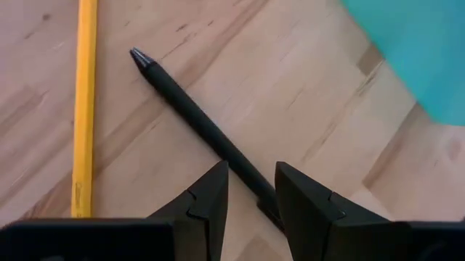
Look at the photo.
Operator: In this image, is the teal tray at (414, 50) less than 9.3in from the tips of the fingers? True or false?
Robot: True.
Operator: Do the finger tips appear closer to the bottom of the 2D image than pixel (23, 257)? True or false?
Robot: False.
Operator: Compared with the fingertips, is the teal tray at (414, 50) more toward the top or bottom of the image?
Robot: Top.
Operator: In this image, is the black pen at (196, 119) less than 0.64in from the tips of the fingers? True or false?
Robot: False.
